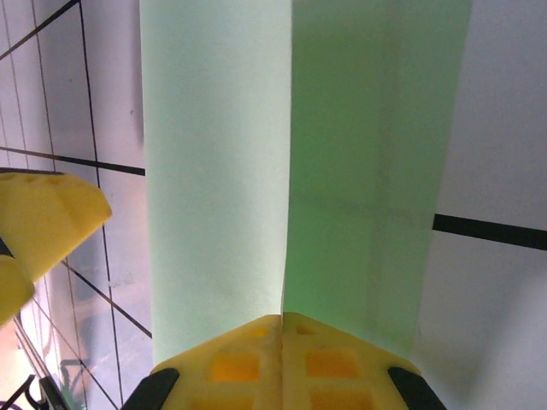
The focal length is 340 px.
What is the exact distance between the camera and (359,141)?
3.57 inches

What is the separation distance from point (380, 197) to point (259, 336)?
4.7cm

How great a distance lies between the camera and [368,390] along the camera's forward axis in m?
0.057

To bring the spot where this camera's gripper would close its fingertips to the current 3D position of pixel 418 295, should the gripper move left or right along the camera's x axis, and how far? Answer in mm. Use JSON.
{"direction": "right", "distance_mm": 35}

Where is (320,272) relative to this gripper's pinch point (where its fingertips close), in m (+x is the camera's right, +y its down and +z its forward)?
(0.013, -0.014, 0.014)

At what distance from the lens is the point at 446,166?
0.077 meters

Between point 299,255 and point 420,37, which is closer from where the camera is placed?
point 420,37

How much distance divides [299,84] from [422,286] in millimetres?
66

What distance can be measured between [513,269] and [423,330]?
2.7 centimetres

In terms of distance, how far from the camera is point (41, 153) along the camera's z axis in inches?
12.43

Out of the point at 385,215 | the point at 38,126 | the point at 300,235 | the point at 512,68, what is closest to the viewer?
the point at 512,68

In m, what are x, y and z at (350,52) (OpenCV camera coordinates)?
(0.020, -0.041, 0.088)

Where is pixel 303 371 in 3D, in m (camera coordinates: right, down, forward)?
(0.006, 0.031, 0.063)

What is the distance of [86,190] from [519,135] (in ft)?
0.538

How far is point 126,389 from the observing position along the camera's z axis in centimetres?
25.1

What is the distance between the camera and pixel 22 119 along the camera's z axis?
13.54 inches

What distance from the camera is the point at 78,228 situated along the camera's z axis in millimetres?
163

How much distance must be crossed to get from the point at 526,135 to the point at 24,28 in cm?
37.5

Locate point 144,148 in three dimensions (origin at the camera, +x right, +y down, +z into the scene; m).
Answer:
(-0.067, -0.031, 0.174)

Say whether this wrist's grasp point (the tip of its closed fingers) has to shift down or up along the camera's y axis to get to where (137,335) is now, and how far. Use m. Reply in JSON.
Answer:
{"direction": "down", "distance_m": 0.049}

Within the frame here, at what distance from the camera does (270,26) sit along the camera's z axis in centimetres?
9.8

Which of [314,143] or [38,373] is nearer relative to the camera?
[314,143]

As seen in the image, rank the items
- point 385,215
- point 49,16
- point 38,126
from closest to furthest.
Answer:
point 385,215 → point 49,16 → point 38,126

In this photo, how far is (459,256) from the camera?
0.255 ft

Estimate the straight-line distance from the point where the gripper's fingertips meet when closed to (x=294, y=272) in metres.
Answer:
0.026

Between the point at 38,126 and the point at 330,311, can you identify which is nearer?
the point at 330,311

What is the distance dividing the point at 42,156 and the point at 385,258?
1.115 feet
